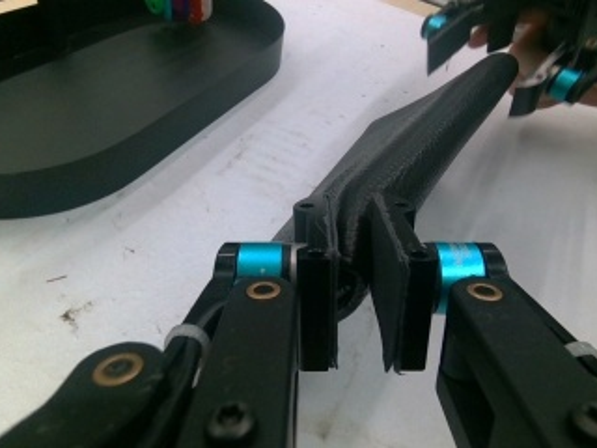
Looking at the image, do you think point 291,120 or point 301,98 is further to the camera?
point 301,98

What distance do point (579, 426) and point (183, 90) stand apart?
0.31 metres

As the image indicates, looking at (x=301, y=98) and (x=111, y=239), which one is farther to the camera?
(x=301, y=98)

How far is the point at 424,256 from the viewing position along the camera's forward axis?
8.0 cm

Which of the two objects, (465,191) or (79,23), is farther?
(79,23)

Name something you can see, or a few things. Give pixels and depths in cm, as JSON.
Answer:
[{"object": "pouch", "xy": [405, 159], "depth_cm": 13.9}]

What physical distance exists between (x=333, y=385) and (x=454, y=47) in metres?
0.21

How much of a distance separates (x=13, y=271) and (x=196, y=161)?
112 mm

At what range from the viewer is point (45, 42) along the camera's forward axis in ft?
1.01

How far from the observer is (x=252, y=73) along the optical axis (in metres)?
0.30

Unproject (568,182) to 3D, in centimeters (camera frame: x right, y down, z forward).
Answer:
(20.4, -3.2, 29.6)

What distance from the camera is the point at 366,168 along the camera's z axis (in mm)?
139

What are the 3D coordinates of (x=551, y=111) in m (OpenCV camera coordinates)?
(0.237, -0.106, 0.368)

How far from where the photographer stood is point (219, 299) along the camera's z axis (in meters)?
0.08

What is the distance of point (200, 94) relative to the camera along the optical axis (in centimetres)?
25.6

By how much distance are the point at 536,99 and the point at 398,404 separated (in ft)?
0.54

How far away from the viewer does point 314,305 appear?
87mm

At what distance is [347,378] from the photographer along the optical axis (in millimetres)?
177
